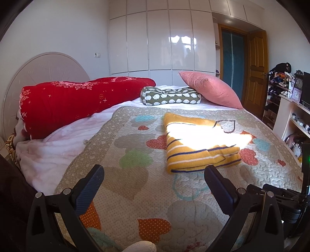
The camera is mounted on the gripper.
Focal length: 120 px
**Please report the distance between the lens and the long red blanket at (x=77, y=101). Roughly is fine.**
roughly 22 inches

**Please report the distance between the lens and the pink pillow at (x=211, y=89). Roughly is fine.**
roughly 23 inches

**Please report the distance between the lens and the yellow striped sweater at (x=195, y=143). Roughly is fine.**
roughly 11 inches

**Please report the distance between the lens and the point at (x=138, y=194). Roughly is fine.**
roughly 9 inches

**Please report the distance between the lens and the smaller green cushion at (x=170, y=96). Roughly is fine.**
roughly 29 inches

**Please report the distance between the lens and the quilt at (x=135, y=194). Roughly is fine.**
roughly 9 inches

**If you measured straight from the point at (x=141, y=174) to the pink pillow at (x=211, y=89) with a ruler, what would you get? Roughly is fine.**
roughly 23 inches

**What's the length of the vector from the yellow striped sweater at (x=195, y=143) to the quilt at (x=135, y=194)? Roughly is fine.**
roughly 7 inches

